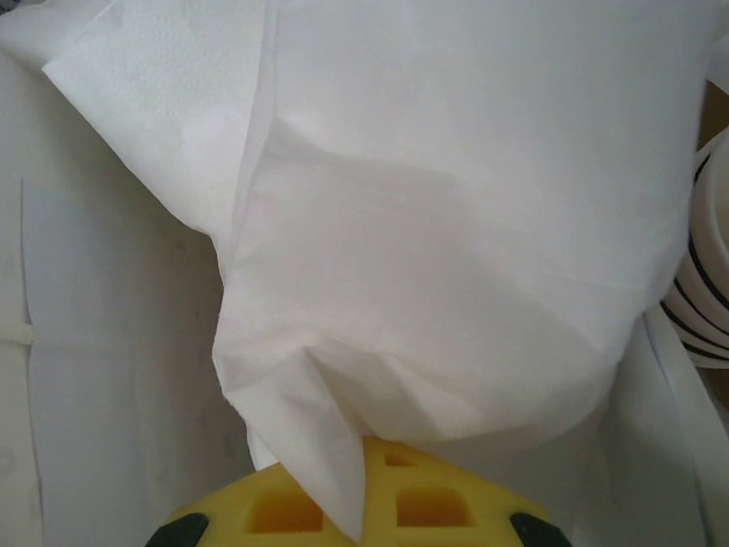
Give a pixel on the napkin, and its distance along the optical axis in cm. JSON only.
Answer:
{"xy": [394, 169], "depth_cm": 9.0}

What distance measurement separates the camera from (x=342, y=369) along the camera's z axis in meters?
0.083

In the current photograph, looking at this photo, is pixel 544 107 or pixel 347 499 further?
pixel 544 107

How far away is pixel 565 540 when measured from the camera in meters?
0.058

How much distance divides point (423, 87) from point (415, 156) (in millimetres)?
13

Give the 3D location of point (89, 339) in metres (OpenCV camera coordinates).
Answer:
(-0.073, 0.017, 0.124)

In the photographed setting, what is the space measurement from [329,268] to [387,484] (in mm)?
38

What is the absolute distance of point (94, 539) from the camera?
0.111 metres

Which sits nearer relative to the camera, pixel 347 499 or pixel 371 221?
pixel 347 499

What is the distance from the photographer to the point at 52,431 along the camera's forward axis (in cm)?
10.7

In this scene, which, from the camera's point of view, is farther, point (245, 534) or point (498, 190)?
point (498, 190)

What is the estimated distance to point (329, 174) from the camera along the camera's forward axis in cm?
8.9

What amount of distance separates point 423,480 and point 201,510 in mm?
33

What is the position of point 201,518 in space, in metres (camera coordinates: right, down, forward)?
(-0.022, 0.033, 0.062)

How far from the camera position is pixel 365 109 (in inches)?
3.61

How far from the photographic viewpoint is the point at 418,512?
72mm

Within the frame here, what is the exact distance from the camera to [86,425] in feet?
0.380

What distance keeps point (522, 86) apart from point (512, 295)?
3.9 centimetres
